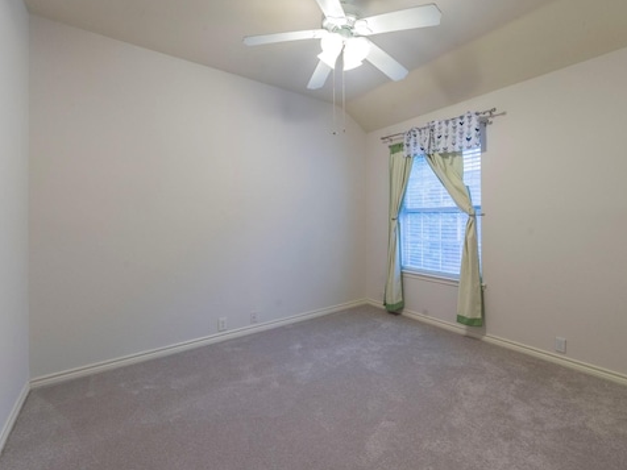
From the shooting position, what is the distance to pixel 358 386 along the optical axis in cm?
236

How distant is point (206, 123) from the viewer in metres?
3.20

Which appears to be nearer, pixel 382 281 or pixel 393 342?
pixel 393 342

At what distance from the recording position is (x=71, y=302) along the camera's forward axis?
8.93ft

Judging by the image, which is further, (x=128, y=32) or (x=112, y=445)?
(x=128, y=32)

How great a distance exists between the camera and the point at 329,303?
13.5 ft

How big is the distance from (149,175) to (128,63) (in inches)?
35.6

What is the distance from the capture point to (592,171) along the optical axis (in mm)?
2243

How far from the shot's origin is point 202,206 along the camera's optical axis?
10.6 feet

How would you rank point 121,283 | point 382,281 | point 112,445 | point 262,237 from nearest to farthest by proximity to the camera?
point 112,445 → point 121,283 → point 262,237 → point 382,281

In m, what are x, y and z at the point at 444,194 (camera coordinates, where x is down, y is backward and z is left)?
(-0.45, -3.46, -1.47)

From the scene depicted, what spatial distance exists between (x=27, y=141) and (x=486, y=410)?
140 inches

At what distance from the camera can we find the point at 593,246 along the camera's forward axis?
2254 mm

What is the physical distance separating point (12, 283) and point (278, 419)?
1.78 m

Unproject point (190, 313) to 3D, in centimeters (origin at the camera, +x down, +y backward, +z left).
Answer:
(71, -319, 108)

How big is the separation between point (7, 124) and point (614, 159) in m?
3.94

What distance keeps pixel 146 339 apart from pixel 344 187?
2608 mm

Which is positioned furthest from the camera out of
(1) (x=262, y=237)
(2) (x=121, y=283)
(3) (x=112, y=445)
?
(1) (x=262, y=237)

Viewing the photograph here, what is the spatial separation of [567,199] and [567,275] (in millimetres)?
620

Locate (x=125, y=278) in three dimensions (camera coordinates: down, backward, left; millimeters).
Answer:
(347, -2914, 1489)

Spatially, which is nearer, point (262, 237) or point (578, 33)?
point (578, 33)

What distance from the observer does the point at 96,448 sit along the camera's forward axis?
6.30ft

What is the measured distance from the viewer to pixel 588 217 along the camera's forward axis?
2.28 meters
